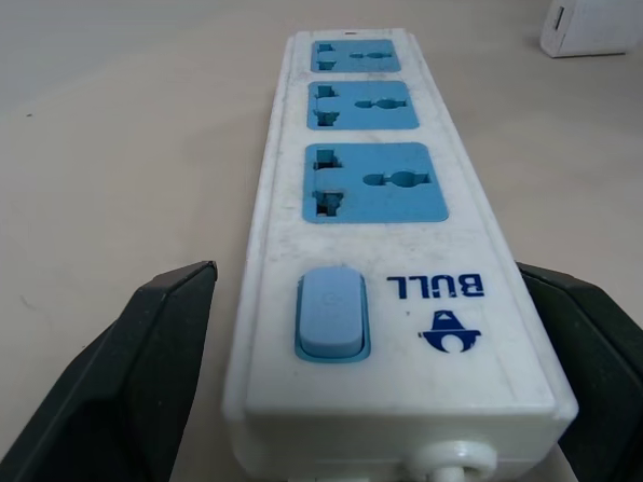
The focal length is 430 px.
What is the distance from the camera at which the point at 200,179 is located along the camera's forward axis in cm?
16.1

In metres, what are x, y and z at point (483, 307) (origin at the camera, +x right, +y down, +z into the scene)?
(0.028, 0.012, 0.074)

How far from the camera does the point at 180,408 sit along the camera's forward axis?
78 mm

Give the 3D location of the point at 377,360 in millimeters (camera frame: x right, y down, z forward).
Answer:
(9, 19, 67)

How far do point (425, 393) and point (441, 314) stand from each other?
0.01m

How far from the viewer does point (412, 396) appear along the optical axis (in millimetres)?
63

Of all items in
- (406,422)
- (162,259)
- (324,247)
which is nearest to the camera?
(406,422)

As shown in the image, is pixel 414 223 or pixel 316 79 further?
pixel 316 79

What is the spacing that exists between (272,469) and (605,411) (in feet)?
0.18

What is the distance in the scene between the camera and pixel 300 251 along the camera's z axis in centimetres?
8.4

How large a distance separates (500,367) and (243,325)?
0.04 m

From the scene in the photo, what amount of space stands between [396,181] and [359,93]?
0.05 m

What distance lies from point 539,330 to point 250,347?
0.05 m

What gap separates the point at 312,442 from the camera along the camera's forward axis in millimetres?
67

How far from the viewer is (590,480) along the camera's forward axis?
0.07 metres

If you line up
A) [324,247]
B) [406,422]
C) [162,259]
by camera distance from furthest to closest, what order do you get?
[162,259], [324,247], [406,422]

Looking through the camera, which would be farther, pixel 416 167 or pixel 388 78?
pixel 388 78

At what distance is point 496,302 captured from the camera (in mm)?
74

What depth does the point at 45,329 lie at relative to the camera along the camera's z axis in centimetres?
11.5

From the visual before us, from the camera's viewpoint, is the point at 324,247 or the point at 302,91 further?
the point at 302,91

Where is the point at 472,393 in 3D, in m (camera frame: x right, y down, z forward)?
(0.022, 0.023, 0.063)

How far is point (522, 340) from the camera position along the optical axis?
2.72 inches

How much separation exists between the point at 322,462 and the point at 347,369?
0.061 feet
